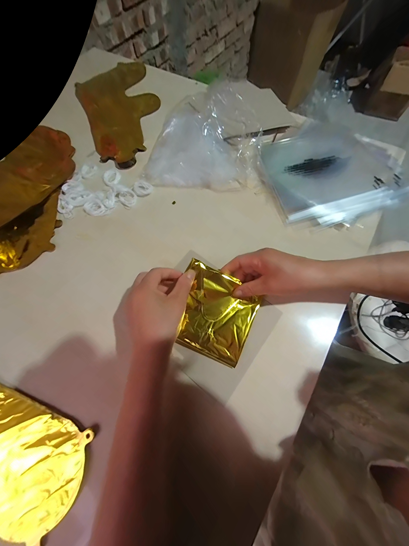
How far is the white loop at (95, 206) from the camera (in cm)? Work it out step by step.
Edge pixels: (90, 198), (105, 214)
True size ≈ 4.5 cm
Size in pixels = √((105 − 90)² + (214 − 198)²) = 22 px
Focal length ≈ 200 px
Distance = focal length × true size ÷ size in pixels = 200 × 4.5 ÷ 22 = 40.9 cm
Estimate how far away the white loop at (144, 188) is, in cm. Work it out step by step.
Edge pixels: (132, 188), (153, 188)
True size ≈ 4.6 cm
Size in pixels = 153 − 132 = 21 px
Distance = focal length × true size ÷ size in pixels = 200 × 4.6 ÷ 21 = 43.8 cm
